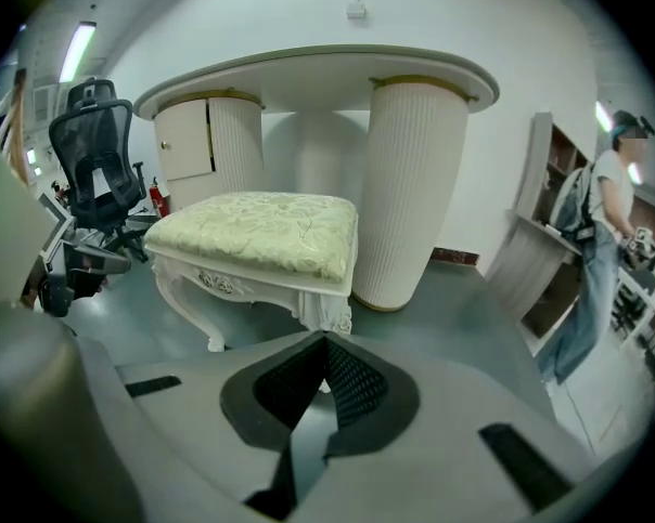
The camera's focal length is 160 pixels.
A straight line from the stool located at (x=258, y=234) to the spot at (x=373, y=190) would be 14.7 in long.
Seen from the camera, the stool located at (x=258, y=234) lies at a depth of 7.2 in.
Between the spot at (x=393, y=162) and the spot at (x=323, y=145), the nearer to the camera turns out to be the spot at (x=393, y=162).
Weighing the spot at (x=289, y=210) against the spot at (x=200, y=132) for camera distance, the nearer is the spot at (x=289, y=210).
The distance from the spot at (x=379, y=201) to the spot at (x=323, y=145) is 19.4 in.
